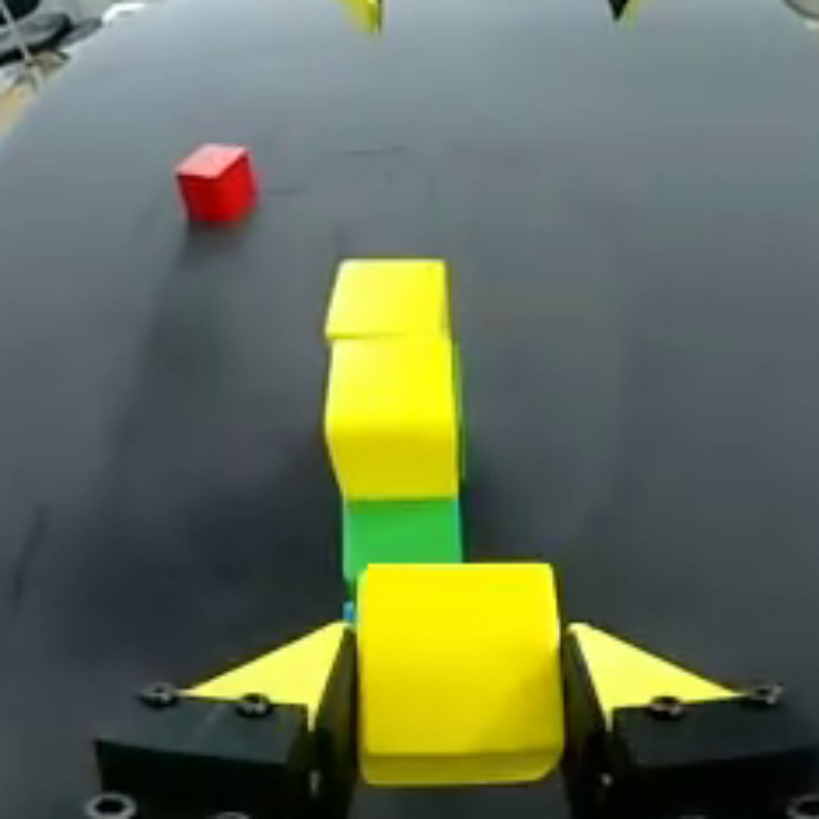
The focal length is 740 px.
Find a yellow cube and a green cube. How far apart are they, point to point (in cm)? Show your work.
Yellow cube: pixel (390, 407), depth ≈ 17.5 cm
Green cube: pixel (418, 533), depth ≈ 18.3 cm
Gap across the image ≈ 3.3 cm
Depth gap = 18.3 − 17.5 = 0.8 cm
Straight-line distance = √(gap across the image² + depth gap²) = √(3.3² + 0.8²) = 3.4 cm
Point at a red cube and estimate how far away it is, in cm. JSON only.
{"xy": [218, 183], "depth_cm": 36.6}
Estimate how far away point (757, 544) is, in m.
0.240
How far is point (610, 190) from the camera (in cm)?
38.9
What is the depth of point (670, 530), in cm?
24.7
